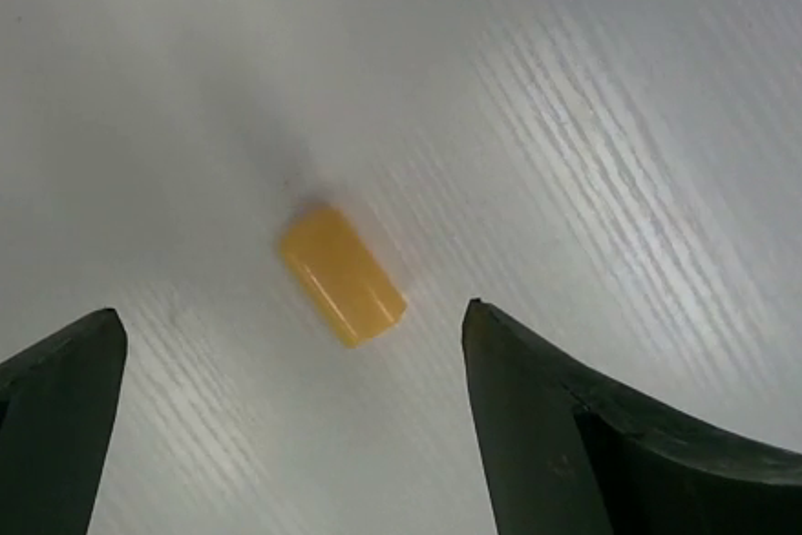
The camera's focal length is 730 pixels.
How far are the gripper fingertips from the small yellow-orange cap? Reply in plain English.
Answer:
roughly 69 millimeters
